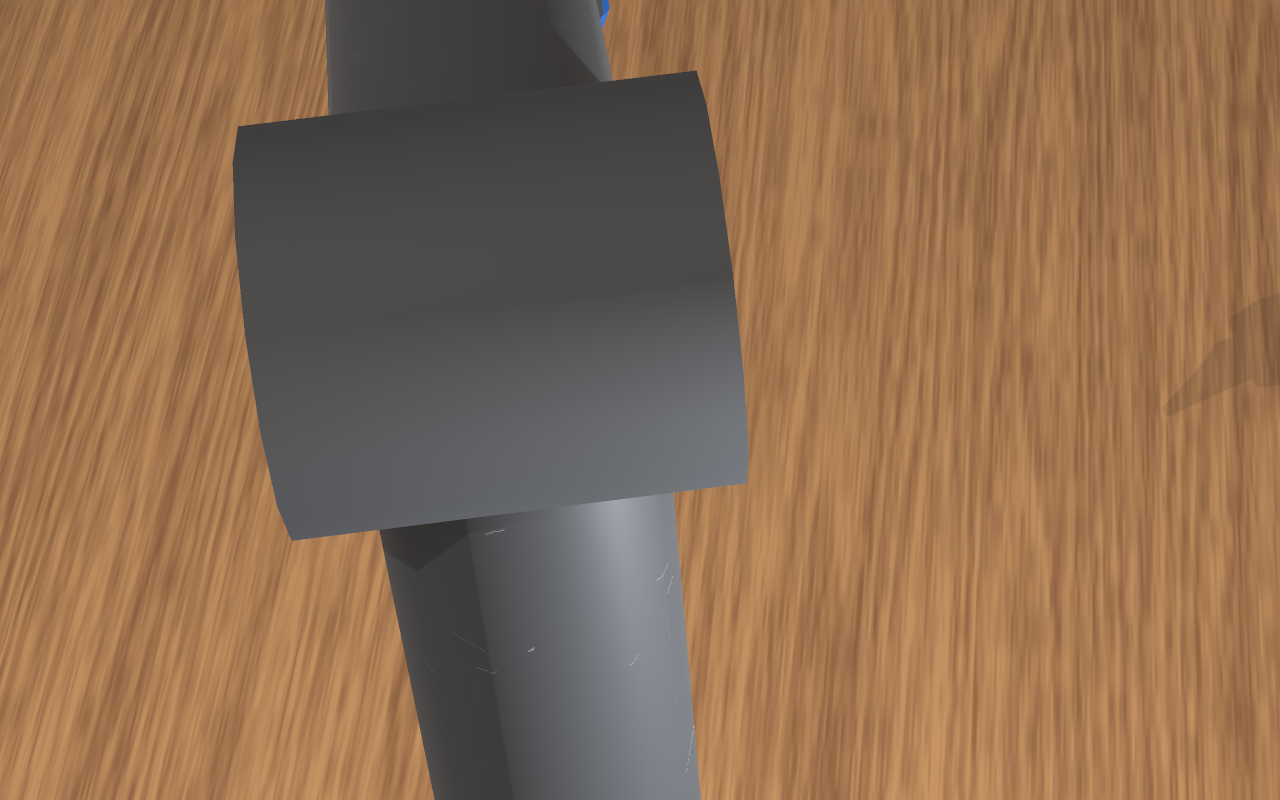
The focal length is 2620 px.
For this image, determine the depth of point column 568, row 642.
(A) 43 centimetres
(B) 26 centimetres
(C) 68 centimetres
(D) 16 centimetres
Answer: C
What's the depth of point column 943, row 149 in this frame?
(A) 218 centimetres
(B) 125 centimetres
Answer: A
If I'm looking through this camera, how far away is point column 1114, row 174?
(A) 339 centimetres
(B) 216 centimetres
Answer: B
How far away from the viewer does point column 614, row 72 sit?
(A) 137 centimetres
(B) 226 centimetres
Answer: B
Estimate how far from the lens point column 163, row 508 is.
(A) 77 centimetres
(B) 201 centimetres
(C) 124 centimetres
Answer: B
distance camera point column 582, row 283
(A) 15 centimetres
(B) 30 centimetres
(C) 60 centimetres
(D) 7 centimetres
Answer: C
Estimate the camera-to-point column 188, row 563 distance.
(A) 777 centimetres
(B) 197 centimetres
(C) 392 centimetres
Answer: B
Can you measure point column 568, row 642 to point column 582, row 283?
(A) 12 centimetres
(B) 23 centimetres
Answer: A
